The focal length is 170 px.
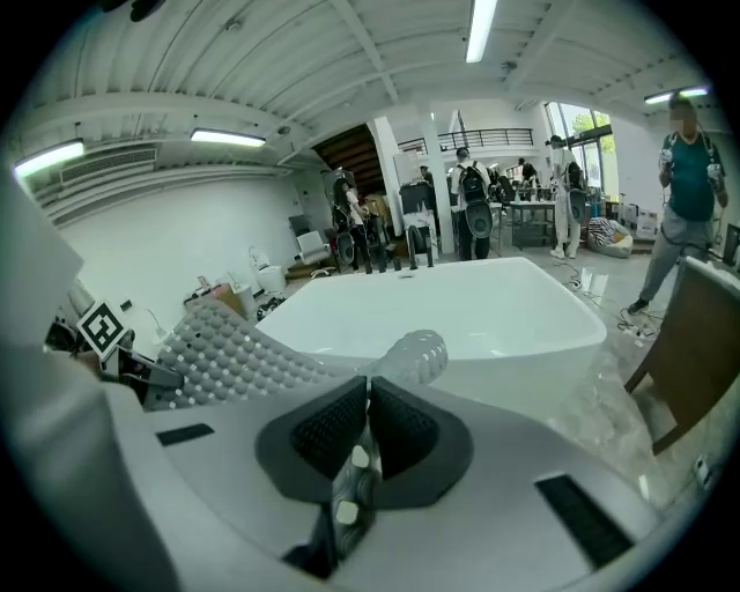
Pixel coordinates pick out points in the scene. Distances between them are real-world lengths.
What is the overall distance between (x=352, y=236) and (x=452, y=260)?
1.613 meters

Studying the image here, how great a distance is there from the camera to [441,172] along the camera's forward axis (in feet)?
7.903

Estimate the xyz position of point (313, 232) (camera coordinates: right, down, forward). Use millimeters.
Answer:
(-1169, -1226, 3387)

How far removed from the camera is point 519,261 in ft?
2.676

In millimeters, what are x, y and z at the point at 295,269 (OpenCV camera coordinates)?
(-1716, -515, 3771)

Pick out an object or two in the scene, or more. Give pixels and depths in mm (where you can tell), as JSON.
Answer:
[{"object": "bathtub", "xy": [463, 306], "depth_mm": 620}, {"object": "mat", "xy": [411, 353]}]

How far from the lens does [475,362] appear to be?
39.8 centimetres

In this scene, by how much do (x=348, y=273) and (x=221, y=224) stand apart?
2637mm

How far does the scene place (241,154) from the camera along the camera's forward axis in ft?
7.569

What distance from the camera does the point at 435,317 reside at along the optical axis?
2.009 feet

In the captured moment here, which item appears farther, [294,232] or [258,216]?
[294,232]

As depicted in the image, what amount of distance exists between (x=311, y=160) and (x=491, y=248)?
464.0 cm

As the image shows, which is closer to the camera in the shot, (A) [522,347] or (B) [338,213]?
(A) [522,347]

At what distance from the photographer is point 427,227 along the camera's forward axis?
2.475m

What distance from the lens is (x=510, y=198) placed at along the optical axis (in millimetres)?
2507

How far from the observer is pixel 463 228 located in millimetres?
2228

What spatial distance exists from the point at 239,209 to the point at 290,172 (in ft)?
5.455

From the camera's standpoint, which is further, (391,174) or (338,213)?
(391,174)
